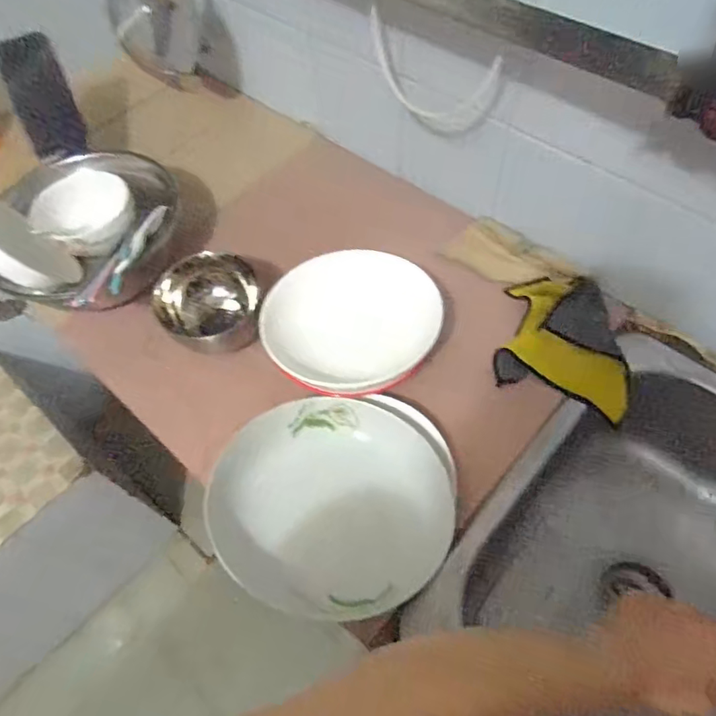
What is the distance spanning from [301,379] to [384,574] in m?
0.188

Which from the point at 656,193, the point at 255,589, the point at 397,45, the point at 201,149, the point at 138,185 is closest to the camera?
the point at 255,589

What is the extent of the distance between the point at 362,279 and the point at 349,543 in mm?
260

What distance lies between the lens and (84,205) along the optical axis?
625mm

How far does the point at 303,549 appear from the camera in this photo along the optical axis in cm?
43.5

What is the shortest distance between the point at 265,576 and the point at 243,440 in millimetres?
113

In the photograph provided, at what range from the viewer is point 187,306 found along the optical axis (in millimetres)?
585

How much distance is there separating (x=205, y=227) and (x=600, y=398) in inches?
19.83

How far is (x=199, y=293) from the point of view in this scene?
0.589m

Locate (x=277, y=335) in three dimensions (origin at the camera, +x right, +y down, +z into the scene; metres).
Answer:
(-0.079, -0.022, 0.521)

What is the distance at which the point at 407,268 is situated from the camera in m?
0.553

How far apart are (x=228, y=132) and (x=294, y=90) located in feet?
0.375

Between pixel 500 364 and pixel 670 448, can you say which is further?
pixel 670 448

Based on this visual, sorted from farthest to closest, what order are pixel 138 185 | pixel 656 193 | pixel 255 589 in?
1. pixel 138 185
2. pixel 656 193
3. pixel 255 589

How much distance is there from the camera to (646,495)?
0.653 m

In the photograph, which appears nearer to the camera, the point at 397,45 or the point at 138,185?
the point at 397,45

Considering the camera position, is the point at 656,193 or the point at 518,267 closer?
the point at 656,193

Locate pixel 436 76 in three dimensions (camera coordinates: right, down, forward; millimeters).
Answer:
(83, -298, 562)

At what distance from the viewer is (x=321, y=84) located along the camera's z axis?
0.735 meters

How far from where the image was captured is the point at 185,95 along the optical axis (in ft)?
2.763

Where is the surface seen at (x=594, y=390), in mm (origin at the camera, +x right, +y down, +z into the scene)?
(247, 34, 555)

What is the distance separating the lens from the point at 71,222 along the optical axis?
2.034 ft

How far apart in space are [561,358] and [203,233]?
45.3cm
